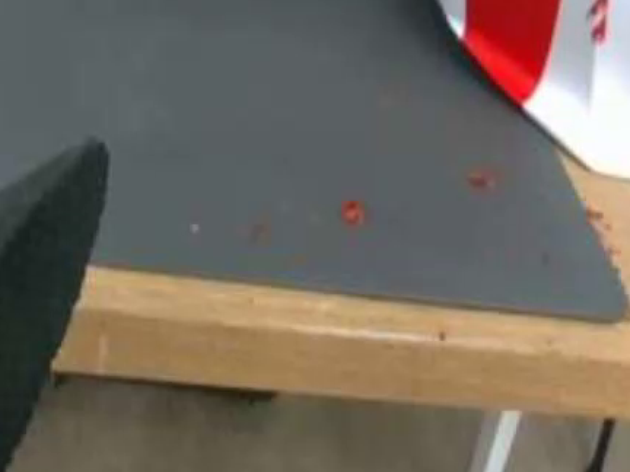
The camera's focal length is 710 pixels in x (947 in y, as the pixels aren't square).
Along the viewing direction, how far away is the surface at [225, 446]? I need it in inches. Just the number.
50.4
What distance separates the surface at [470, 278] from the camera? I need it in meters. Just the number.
0.261
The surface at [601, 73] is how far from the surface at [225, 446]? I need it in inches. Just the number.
41.3
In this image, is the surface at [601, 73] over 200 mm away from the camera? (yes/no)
yes
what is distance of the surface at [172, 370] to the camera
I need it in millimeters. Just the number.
238
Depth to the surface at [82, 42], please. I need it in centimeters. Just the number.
35.3
